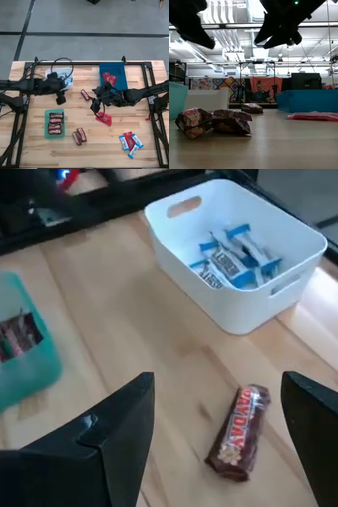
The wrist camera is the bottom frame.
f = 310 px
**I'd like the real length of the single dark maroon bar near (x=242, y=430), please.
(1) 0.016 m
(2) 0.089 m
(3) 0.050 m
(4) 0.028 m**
2

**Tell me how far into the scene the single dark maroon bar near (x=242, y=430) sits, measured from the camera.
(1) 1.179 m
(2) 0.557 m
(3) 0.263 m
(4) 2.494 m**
3

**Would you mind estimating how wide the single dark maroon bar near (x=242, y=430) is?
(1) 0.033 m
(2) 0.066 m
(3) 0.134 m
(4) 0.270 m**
1

